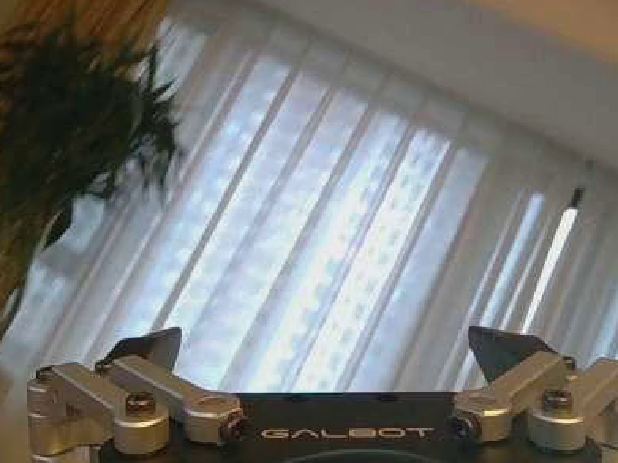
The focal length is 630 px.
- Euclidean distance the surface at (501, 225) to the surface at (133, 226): 1.5 m.
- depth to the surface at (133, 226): 2.5 m.
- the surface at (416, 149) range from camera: 2.6 m.
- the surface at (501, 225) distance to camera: 2.6 m.
